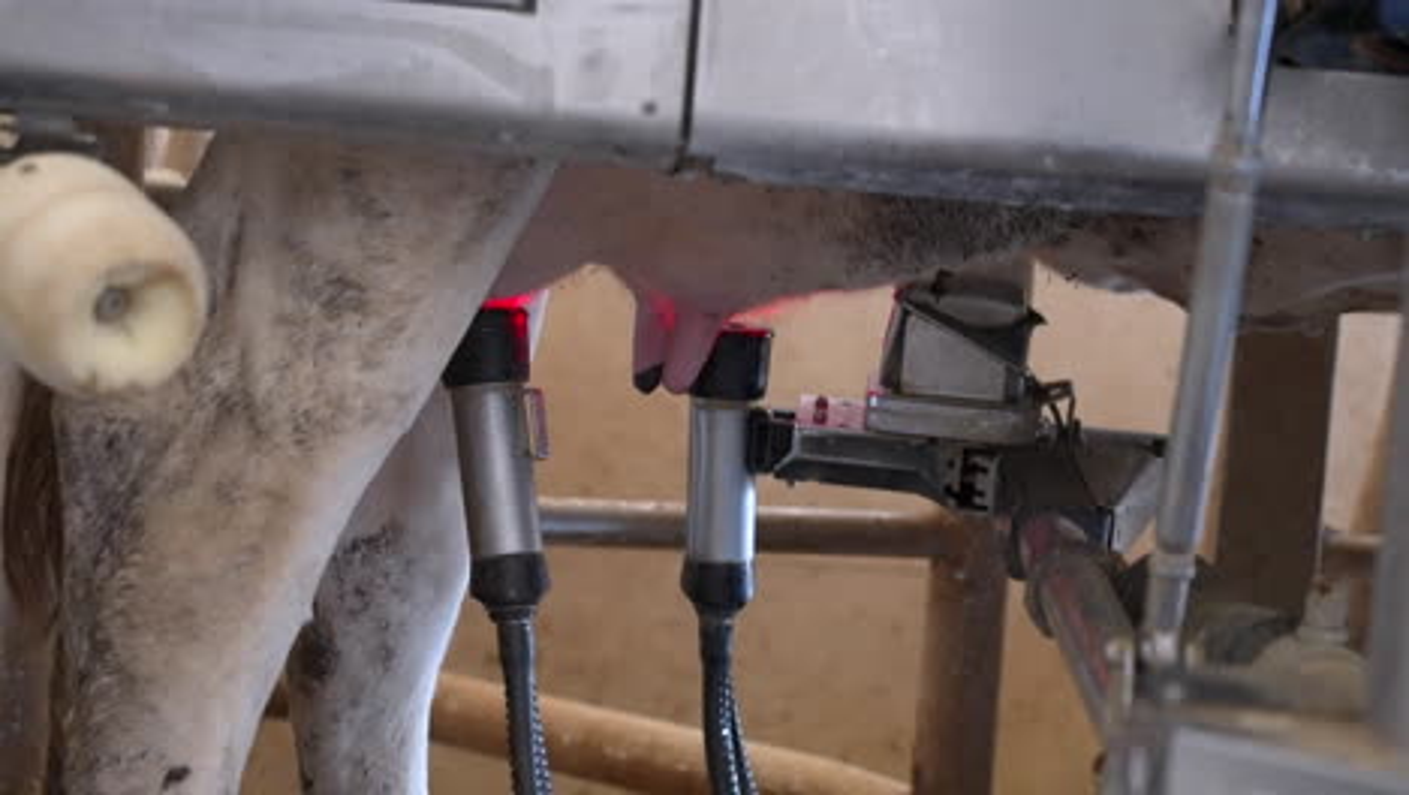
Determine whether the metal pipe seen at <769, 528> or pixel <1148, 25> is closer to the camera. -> pixel <1148, 25>
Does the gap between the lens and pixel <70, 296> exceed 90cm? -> yes
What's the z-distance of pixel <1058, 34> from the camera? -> 147cm
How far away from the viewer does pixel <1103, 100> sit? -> 148cm
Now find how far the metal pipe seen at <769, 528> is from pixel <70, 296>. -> 125cm
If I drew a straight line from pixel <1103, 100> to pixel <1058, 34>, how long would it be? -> 5cm
